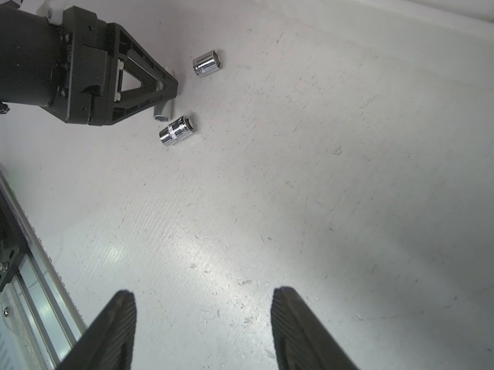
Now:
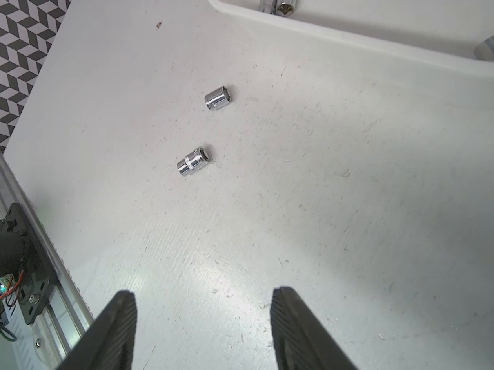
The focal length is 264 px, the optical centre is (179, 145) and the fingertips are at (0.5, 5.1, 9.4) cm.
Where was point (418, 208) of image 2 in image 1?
[409, 189]
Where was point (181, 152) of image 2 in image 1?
[165, 120]
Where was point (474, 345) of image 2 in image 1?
[451, 328]
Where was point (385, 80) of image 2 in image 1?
[389, 51]
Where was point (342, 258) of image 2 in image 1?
[326, 237]
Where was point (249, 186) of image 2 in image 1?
[235, 159]
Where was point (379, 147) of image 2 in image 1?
[375, 125]
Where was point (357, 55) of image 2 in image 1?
[365, 15]
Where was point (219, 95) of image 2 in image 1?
[208, 60]
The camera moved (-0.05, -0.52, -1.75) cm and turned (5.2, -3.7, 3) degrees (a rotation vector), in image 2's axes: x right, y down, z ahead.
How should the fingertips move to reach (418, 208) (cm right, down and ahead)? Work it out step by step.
Same point in image 1: (409, 189)
Lens distortion: small
With the camera's turn undone = (409, 189) rotated by (-5.2, 3.7, -3) degrees = (448, 204)
Parallax in x = 448 - 418 = 30 px
Pixels from centre = 448 - 179 = 269 px
Depth = (focal length * move right - pixels from centre * move ahead) / parallax = (264 * (-0.05) - 269 * (-1.75)) / 30 = (-13.2 - (-470.75)) / 30 = 457.55 / 30 = 15.3 cm
Right of the camera: about 13.9 cm
Down from the camera: about 3.4 cm
From the fingertips = (right, down, depth) - fingertips = (13.9, 3.4, 15.3) - (0.5, 5.1, 9.4) = (13.4, -1.7, 5.9) cm
Would the fingertips close on that exact spot? no
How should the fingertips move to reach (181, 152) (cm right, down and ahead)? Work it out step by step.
Same point in image 1: (165, 120)
Lens distortion: small
With the camera's turn undone = (165, 120) rotated by (-5.2, 3.7, -3) degrees = (181, 144)
Parallax in y = 144 - 152 = -8 px, too small to triangulate
Depth by eye: about 26.5 cm
Right of the camera = (x - centre x) * depth / focal length = (181 - 179) * 26.5 / 264 = 0.2 cm
Down from the camera = (y - centre y) * depth / focal length = (152 - 145) * 26.5 / 264 = 0.7 cm
From the fingertips = (right, down, depth) - fingertips = (0.2, 0.7, 26.5) - (0.5, 5.1, 9.4) = (-0.3, -4.4, 17.1) cm
Would the fingertips close on that exact spot? no
